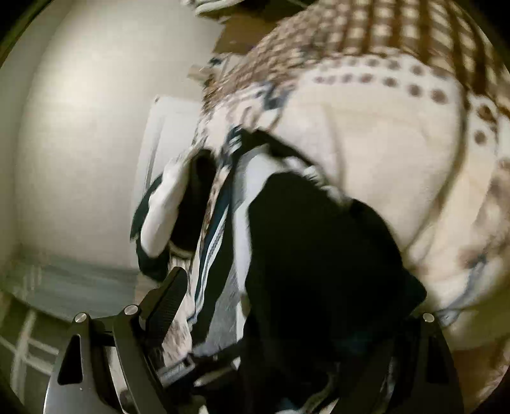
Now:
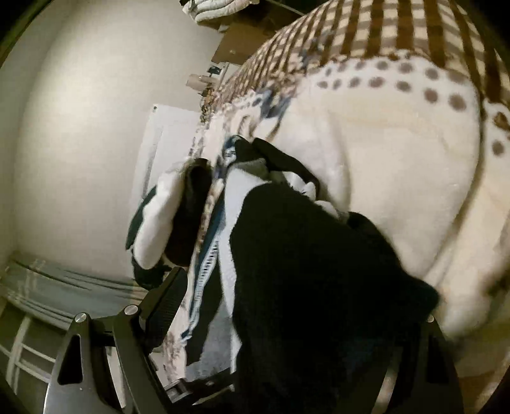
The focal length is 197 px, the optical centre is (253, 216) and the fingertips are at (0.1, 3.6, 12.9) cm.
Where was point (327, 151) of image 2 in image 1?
[322, 140]
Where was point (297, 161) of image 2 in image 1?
[297, 149]
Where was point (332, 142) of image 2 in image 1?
[327, 132]
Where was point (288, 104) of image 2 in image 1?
[288, 97]
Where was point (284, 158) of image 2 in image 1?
[286, 145]
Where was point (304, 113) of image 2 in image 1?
[302, 106]
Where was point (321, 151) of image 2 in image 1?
[317, 140]
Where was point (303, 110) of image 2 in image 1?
[301, 102]
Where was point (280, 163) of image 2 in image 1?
[283, 150]
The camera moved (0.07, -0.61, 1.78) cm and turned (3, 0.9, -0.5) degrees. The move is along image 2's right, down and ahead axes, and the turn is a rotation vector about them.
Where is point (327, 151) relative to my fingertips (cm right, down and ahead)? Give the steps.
Match in image 1: (322, 140)
Lens distortion: too large to triangulate
Depth ≈ 13.9 cm
Right of the camera ≈ 5.7 cm
Down from the camera ≈ -5.0 cm
From the fingertips = (right, down, depth) - fingertips = (5.7, -5.0, 13.9) - (0.1, 3.6, 12.9) = (5.6, -8.6, 1.0) cm
Is that point where the fingertips would close? no
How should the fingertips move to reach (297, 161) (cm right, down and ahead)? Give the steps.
Match in image 1: (297, 149)
Lens distortion: small
Corrected for the turn = (297, 149) rotated by (-3, -0.9, 0.5) degrees = (294, 161)
Shift in x = 294 - 297 = -3 px, too small to triangulate
Depth ≈ 15.8 cm
Right of the camera ≈ 3.7 cm
Down from the camera ≈ -4.6 cm
From the fingertips = (right, down, depth) - fingertips = (3.7, -4.6, 15.8) - (0.1, 3.6, 12.9) = (3.6, -8.2, 2.9) cm
Is that point where the fingertips would close? no
